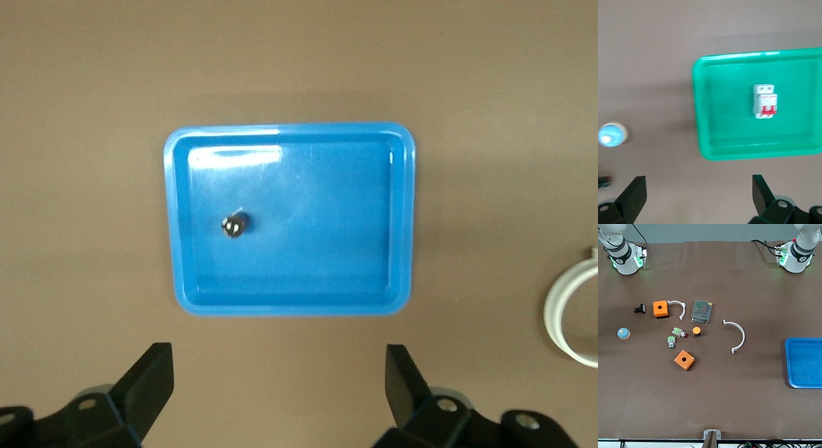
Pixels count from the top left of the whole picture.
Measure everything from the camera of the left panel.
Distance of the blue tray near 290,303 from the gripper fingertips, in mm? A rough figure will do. The separation between the fingertips and the blue tray near 290,303 measures 363 mm.
